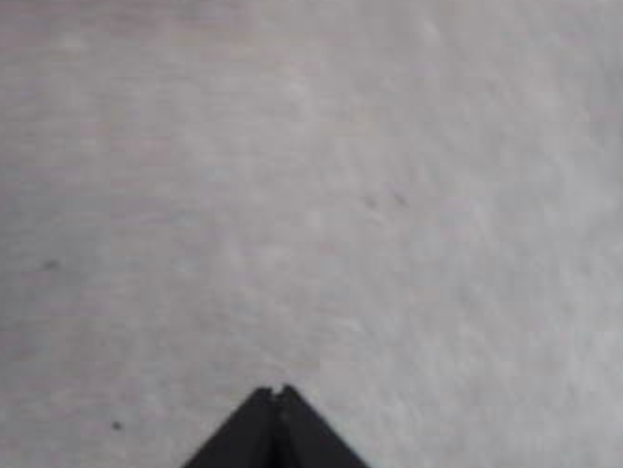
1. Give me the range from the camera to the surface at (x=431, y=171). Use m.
0.510 m
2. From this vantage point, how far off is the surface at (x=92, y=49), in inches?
15.4 in
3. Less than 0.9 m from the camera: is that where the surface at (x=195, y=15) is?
Yes
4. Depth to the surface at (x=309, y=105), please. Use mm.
466 mm
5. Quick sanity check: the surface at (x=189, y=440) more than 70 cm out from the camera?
No
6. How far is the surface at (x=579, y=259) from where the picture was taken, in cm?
57.2 cm
